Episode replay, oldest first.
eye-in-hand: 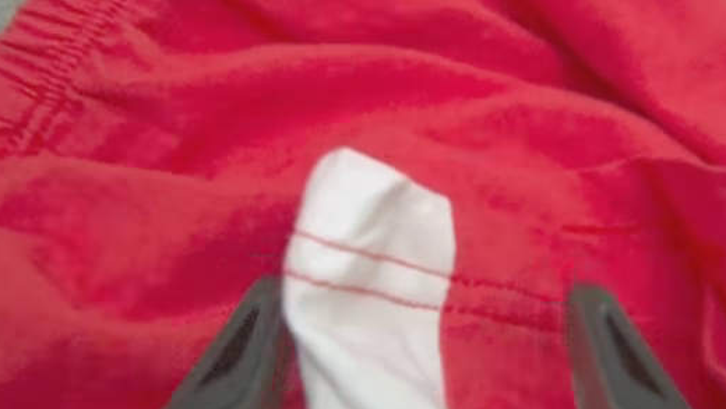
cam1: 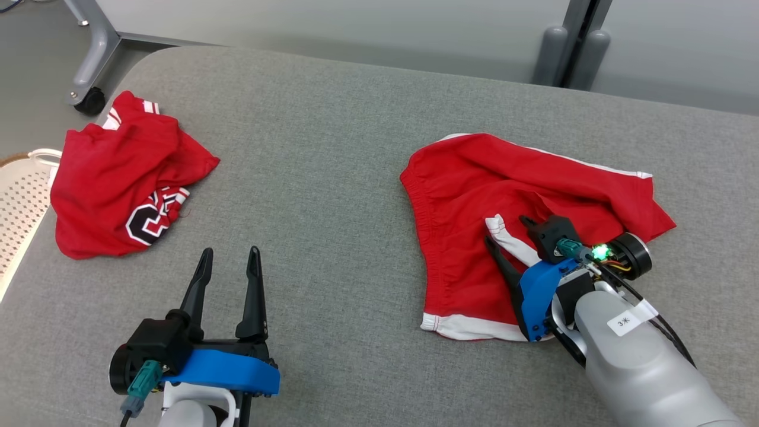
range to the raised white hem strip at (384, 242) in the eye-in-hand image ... 4.4 in
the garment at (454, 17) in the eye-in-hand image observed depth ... 5.8 in
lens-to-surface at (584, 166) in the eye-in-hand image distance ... 5.0 in
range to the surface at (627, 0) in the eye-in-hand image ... 5.7 in
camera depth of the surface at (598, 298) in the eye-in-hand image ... 3.7 in
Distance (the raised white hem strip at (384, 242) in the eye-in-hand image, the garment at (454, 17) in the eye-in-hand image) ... 2.4 in
